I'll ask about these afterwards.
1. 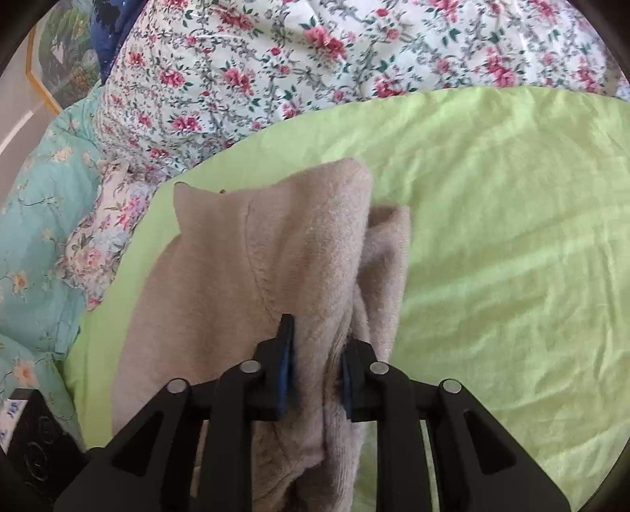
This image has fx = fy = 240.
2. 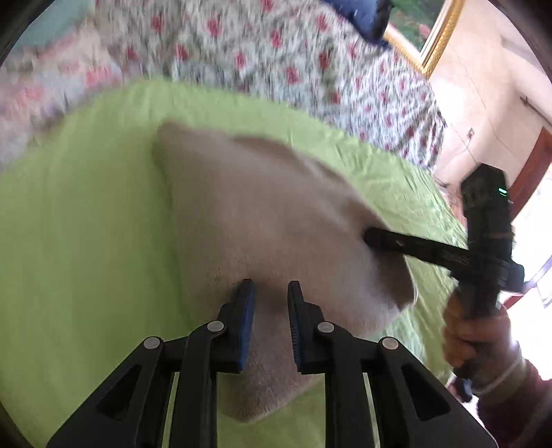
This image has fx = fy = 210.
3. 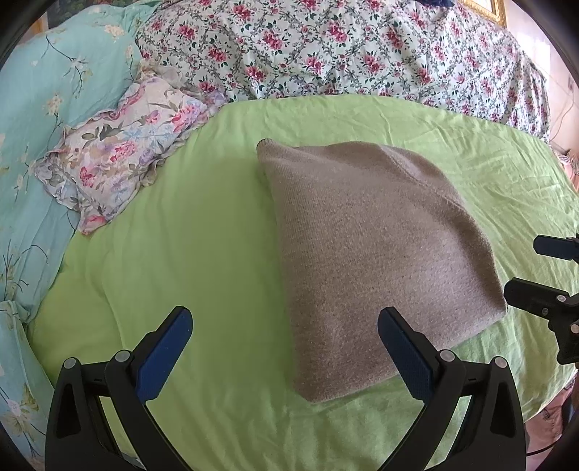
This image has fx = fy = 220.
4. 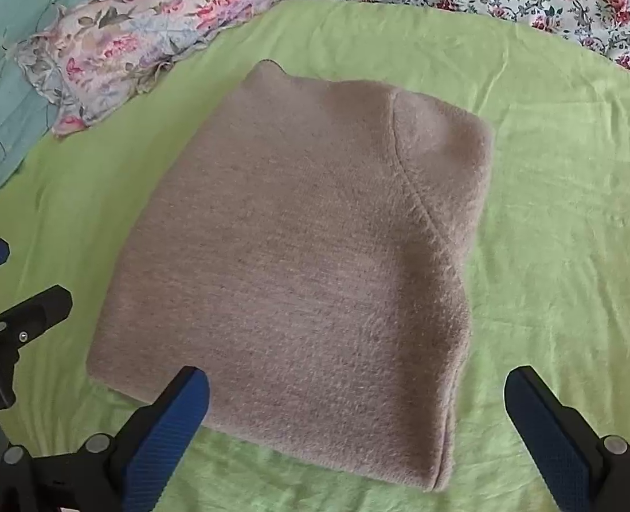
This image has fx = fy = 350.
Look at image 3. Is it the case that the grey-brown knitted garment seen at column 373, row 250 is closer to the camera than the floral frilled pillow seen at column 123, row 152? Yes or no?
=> Yes
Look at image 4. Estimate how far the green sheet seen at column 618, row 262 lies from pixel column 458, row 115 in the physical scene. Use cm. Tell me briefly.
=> ~17.9 cm
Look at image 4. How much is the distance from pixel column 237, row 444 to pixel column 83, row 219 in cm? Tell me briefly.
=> About 29.7 cm, straight-line.
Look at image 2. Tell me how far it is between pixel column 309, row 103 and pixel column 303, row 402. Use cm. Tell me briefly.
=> Close to 65.0 cm.
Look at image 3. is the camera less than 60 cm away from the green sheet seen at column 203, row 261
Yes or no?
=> Yes
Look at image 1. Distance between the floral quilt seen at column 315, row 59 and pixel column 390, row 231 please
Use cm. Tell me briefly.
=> Close to 23.5 cm.
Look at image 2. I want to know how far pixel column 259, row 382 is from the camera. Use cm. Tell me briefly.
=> It's roughly 9.0 cm from the lens.
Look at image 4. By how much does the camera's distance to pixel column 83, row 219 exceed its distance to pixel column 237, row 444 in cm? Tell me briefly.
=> Roughly 14.4 cm farther from the camera.
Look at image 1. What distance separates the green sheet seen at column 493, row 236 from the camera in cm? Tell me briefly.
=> Its depth is about 11.5 cm.
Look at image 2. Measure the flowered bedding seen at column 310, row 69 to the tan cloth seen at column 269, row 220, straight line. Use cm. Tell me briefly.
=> Just about 52.2 cm.
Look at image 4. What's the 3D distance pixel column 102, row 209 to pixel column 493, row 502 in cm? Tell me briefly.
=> It comes to 42.5 cm.
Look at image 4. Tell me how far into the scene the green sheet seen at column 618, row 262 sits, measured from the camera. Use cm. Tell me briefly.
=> Depth: 20.6 cm.
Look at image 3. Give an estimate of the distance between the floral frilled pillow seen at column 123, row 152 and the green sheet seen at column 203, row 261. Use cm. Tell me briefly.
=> Just about 30.2 cm.
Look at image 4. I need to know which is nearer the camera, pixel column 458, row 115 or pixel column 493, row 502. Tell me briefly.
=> Pixel column 493, row 502 is nearer.
